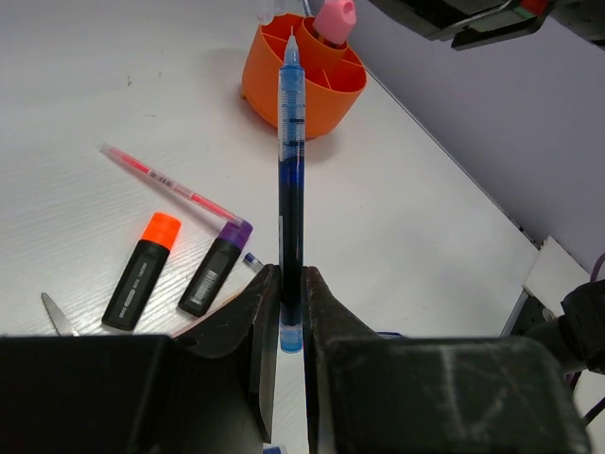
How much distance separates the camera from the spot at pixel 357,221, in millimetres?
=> 465 millimetres
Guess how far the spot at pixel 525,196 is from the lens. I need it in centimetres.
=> 67.6 centimetres
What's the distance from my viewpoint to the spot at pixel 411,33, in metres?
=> 0.698 metres
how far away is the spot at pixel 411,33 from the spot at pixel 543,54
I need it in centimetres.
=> 23.1 centimetres
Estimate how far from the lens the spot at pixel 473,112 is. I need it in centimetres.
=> 68.1 centimetres
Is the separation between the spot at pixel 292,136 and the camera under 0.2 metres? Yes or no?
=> Yes
